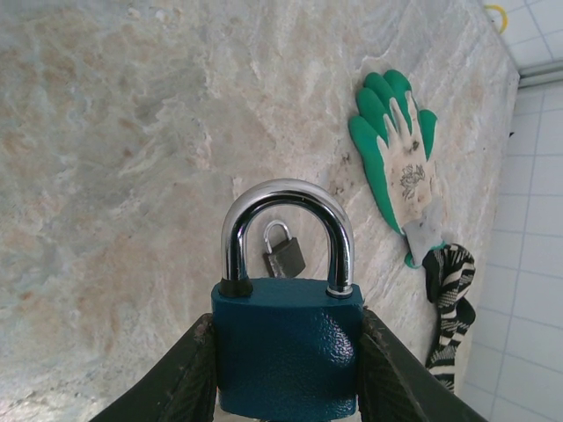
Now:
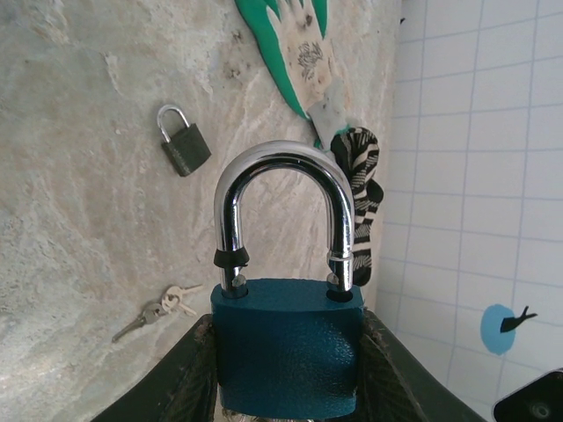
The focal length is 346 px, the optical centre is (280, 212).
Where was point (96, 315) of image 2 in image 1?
hidden
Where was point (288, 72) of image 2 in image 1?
[389, 191]
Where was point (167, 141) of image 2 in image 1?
[269, 251]
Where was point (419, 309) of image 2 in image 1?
out of view
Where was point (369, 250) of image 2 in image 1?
[452, 375]
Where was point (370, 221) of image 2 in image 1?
[457, 343]
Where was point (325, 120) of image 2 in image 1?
[420, 237]
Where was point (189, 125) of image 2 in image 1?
[291, 238]
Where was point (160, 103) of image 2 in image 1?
[269, 217]
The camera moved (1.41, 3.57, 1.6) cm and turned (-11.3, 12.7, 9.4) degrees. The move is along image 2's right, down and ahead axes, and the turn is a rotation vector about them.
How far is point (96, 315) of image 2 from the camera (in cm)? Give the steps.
In image 1: hidden, so can't triangulate
Estimated depth ≈ 22.3 cm
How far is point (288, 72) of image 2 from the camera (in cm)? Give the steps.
In image 1: (389, 191)
Lens distortion: small
Corrected for the turn = (389, 191) rotated by (11.3, -12.7, -9.4) degrees = (301, 112)
Disparity in y = 112 − 72 = 40 px
Pixels from centre = 112 − 212 = -100 px
Depth = (focal length × move down − pixels from centre × move ahead) / disparity = (346 × 3.57 − (-100) × 1.6) / 40 = (1235.22 − (-160)) / 40 = 1395.22 / 40 = 34.9 cm
